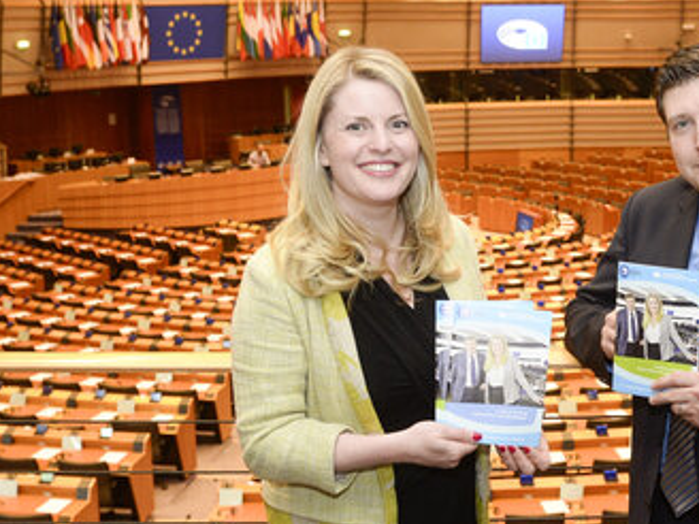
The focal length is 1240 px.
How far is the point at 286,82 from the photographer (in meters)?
30.8

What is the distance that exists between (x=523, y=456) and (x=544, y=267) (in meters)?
14.6

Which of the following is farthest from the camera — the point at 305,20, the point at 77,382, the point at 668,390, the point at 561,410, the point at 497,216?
the point at 305,20

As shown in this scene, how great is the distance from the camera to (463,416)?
6.92ft

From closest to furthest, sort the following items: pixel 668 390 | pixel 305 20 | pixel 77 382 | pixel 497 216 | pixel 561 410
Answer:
pixel 668 390 → pixel 561 410 → pixel 77 382 → pixel 497 216 → pixel 305 20

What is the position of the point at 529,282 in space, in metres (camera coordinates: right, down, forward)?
(2.25, 0.25, 15.38)

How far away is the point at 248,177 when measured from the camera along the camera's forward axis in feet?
84.3

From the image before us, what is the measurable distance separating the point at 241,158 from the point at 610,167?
27.2 feet

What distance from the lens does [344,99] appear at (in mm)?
2205

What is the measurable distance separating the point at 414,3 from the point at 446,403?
1111 inches

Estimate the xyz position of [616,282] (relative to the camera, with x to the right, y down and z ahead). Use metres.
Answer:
(0.53, 0.04, 2.45)

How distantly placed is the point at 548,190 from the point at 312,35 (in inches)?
289

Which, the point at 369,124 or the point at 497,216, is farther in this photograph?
the point at 497,216

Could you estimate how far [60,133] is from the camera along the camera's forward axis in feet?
91.0

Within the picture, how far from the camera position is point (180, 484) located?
10.6 meters

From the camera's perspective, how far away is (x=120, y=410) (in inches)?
409

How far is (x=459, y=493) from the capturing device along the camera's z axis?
7.60ft

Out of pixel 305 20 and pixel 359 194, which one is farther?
pixel 305 20

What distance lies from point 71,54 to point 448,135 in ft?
31.3

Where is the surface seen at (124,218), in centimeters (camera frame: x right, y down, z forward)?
(-423, -83, 2397)

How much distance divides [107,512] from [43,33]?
53.6 ft

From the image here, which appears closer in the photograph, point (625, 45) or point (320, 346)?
point (320, 346)

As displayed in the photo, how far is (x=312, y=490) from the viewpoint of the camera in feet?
7.38
